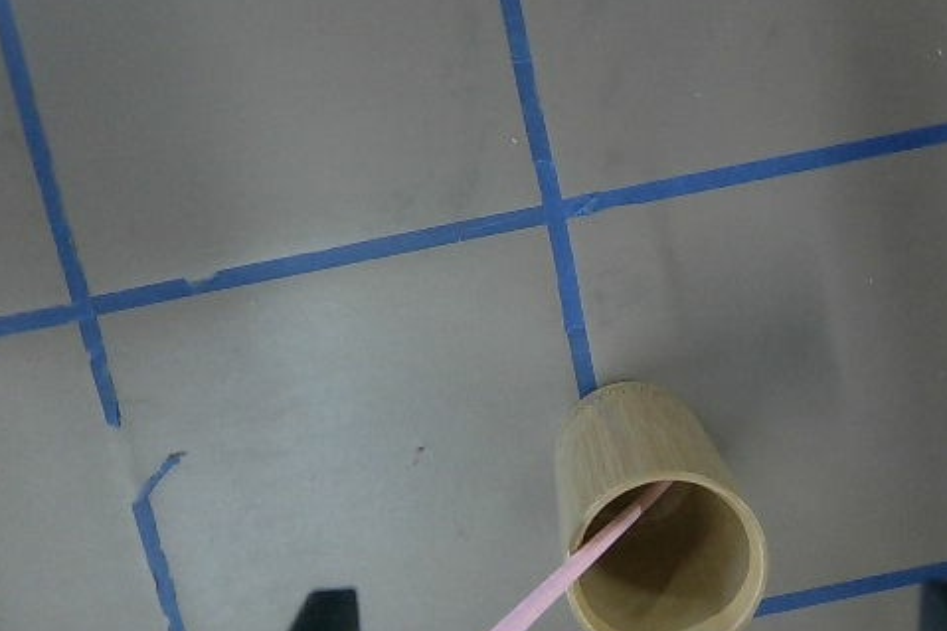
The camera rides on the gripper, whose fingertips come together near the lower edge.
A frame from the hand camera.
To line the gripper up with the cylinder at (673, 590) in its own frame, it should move 36 mm right and 114 mm down.
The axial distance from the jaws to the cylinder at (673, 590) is 246 mm.
